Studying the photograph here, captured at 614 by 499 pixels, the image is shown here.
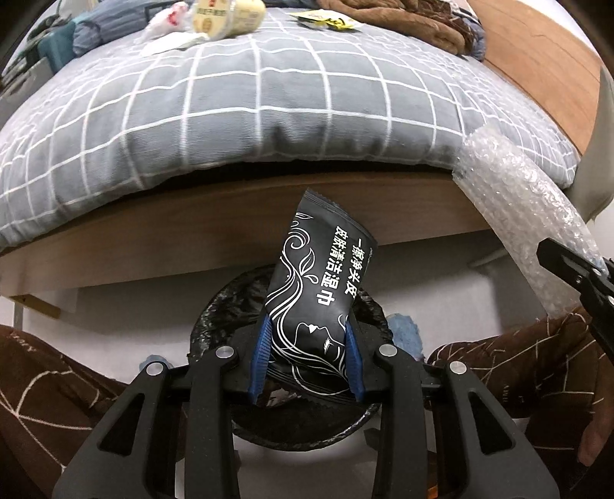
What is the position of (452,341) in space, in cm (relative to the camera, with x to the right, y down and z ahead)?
(44.9, 27.0, 57.9)

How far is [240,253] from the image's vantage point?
1.015 feet

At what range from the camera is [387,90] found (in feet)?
0.482

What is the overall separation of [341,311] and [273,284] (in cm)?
3.4

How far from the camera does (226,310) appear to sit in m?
0.333

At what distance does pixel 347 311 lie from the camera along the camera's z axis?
4.07 inches

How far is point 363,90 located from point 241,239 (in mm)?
210

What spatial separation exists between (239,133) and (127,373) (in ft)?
2.184

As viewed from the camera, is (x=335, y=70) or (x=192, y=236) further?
(x=192, y=236)

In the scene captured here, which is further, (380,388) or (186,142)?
(186,142)

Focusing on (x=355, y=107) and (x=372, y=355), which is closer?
(x=372, y=355)

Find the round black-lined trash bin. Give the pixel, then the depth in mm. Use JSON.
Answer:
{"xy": [218, 319], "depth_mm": 318}

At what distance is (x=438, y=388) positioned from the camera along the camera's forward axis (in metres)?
0.061

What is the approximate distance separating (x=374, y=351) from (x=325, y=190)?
17.8 cm

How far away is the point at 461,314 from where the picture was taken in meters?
0.619

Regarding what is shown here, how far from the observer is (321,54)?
0.144m

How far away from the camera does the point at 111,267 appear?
0.260 meters

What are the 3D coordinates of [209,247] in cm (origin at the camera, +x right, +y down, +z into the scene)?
(-11.9, -0.6, 27.8)
